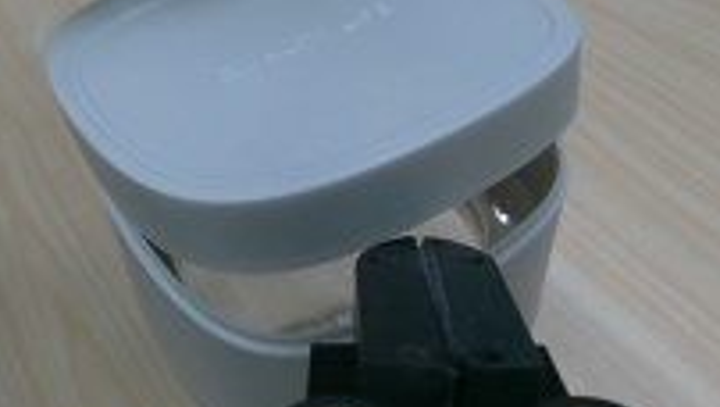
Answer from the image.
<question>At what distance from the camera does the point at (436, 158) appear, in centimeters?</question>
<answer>Roughly 8.7 cm.</answer>
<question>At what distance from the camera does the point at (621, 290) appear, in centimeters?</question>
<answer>Roughly 23.9 cm.</answer>
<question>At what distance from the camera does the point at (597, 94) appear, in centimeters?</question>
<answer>Roughly 30.4 cm.</answer>
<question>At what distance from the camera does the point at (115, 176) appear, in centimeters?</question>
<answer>Roughly 11.8 cm.</answer>
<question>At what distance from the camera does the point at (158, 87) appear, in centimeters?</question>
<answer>Roughly 12.9 cm.</answer>
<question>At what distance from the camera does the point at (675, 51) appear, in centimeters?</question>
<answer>Roughly 32.2 cm.</answer>
